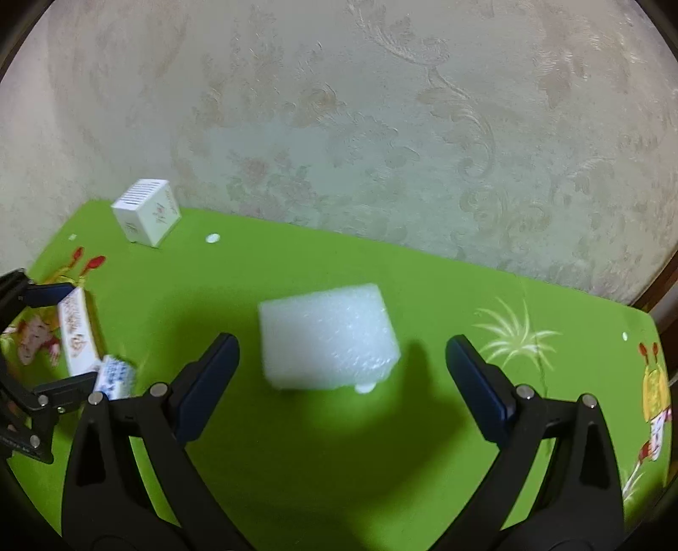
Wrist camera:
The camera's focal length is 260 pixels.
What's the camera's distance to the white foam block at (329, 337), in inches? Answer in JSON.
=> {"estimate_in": 4.1}
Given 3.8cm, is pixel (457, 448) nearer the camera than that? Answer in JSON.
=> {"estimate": false}
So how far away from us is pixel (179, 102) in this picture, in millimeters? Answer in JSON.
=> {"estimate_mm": 129}
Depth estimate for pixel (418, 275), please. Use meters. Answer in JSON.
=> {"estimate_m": 0.164}
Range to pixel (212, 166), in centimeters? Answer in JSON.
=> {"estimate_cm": 16.8}
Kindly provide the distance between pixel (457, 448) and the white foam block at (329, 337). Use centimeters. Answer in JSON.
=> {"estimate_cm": 8.5}
